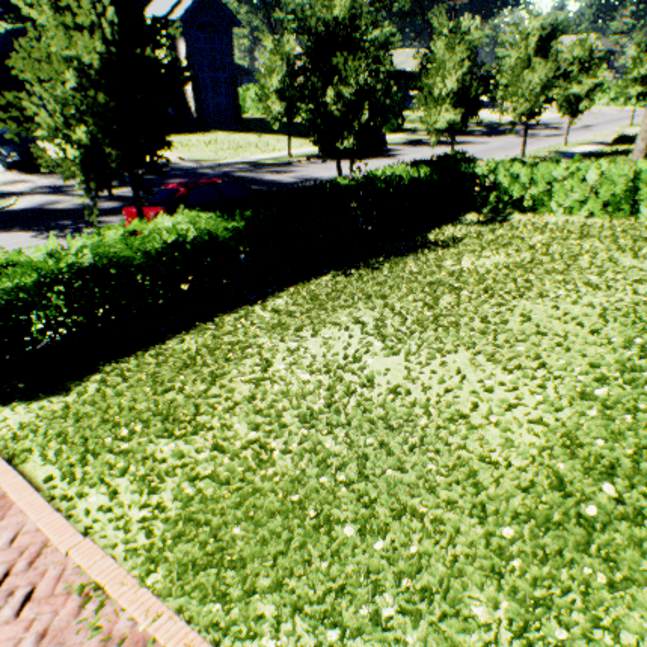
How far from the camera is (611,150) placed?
28.5 meters

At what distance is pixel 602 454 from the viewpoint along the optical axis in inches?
149

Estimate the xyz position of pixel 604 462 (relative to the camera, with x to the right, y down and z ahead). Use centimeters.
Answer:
(242, 120, 394)

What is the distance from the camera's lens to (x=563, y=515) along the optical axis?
360 cm

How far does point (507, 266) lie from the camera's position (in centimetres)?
986

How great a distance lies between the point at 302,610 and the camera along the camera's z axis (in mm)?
3435

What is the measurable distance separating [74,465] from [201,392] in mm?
1652

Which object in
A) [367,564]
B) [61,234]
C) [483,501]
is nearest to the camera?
[367,564]

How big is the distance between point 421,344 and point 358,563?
3879 mm

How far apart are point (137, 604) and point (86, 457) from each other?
243 cm

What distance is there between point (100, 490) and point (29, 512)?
0.62 meters

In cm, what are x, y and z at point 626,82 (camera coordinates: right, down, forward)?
(2643, -2096, 4033)

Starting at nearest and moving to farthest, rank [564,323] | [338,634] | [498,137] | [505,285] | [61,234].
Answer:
[338,634] < [564,323] < [505,285] < [61,234] < [498,137]

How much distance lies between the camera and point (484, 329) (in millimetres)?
7132

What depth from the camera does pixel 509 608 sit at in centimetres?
307

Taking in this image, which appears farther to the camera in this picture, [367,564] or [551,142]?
[551,142]

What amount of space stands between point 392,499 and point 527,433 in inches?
63.1

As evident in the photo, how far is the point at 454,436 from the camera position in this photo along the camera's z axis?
5.04 m

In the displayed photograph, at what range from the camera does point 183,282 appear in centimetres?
967

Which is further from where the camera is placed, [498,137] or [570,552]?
[498,137]

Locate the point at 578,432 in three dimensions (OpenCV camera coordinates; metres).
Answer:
(2.48, 1.05, 4.46)

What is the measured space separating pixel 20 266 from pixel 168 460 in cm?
435

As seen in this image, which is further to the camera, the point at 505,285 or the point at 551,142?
the point at 551,142
